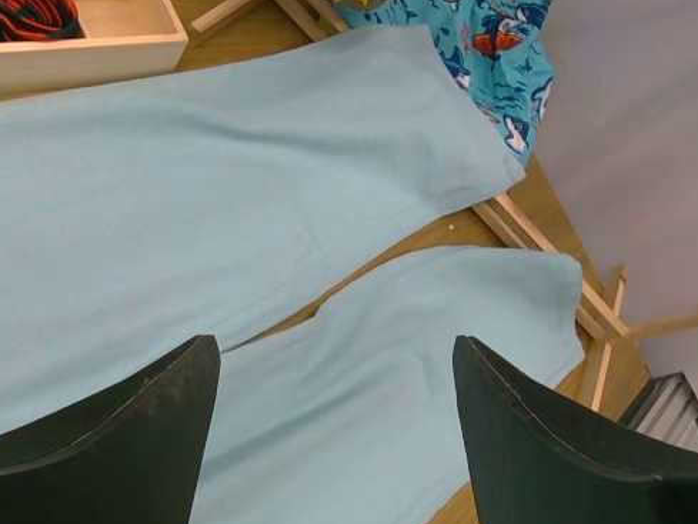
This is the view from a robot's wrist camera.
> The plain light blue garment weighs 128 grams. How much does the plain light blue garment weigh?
The plain light blue garment weighs 128 grams.
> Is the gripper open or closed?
Open
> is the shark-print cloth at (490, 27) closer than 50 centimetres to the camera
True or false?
false
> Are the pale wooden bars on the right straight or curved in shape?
Straight
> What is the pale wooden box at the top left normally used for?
Holding or storing things
